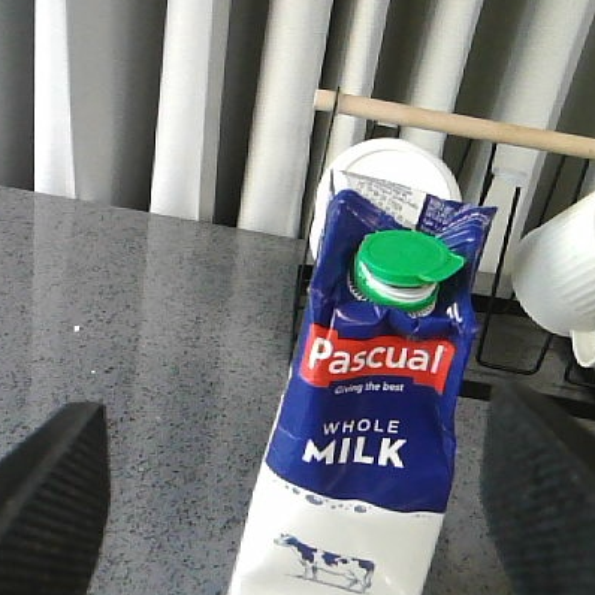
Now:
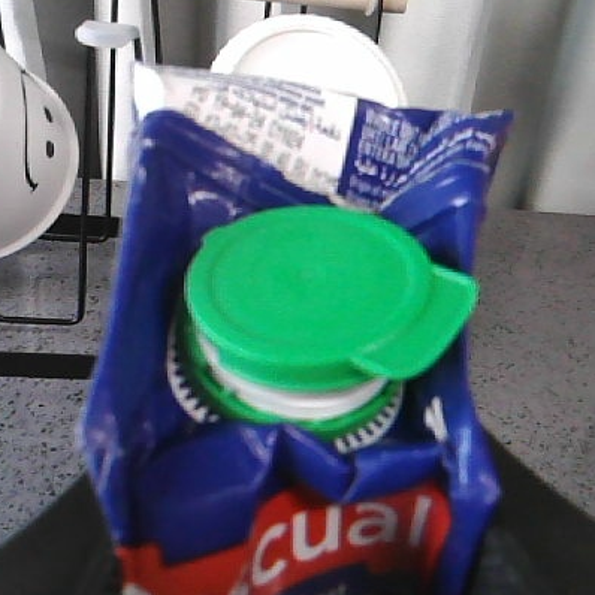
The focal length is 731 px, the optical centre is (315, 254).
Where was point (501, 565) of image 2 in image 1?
on the gripper
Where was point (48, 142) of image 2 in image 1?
hidden
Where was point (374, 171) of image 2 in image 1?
moved
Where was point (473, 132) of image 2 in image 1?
moved
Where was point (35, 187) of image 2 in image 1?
hidden
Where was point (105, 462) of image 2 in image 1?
on the gripper
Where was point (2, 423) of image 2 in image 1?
hidden
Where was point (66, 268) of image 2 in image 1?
hidden
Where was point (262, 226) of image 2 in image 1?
moved
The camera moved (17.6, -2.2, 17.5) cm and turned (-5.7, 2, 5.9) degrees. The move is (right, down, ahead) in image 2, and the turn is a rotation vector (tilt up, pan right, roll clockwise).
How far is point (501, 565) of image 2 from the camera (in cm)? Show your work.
Match in image 1: it moves with the camera, so can't triangulate
Depth by eye ≈ 7.6 cm
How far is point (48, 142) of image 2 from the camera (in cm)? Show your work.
Match in image 1: hidden, so can't triangulate
Depth by eye ≈ 29.0 cm
